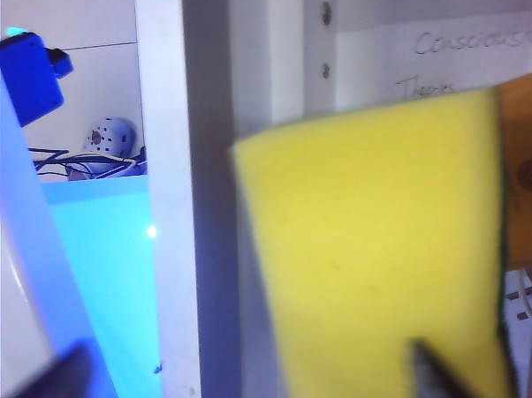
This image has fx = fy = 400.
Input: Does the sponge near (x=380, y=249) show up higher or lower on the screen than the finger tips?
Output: Higher.
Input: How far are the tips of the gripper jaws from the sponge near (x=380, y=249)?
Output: 0.038 m.
